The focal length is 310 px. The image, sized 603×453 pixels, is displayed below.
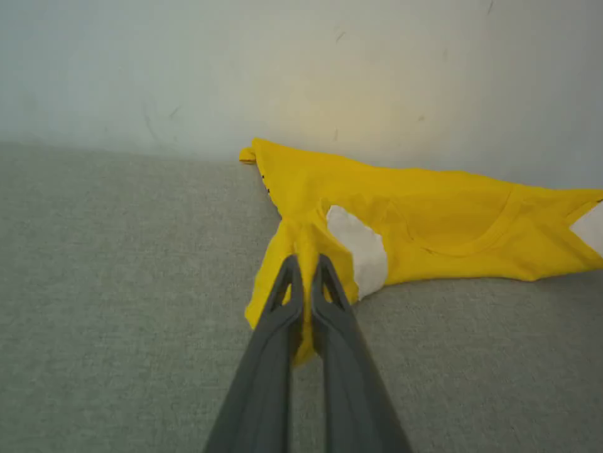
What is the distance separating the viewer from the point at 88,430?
0.141 meters

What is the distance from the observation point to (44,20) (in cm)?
32.9

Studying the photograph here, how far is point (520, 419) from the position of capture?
0.177 metres

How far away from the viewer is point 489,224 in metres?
0.265

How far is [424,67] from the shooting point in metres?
0.403

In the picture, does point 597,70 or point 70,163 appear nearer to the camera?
point 70,163

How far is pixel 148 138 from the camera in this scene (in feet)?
1.439

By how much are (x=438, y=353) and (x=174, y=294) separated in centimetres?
17.2

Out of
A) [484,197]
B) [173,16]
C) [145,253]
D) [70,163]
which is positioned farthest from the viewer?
[173,16]

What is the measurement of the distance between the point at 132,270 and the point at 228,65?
0.288 metres

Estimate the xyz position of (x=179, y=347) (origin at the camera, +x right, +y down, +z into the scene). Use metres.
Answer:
(-0.066, 0.066, 0.174)

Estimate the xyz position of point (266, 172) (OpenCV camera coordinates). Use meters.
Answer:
(-0.035, -0.054, 0.317)

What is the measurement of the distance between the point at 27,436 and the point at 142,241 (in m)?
0.122

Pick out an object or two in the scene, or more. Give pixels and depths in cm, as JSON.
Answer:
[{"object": "pale wall", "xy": [320, 68], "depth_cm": 39.4}, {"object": "garment", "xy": [420, 219], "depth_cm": 25.6}]

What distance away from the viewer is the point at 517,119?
18.48 inches

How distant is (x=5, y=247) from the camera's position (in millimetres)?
205

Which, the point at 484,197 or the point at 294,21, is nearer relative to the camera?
the point at 484,197

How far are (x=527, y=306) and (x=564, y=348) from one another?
0.039 metres
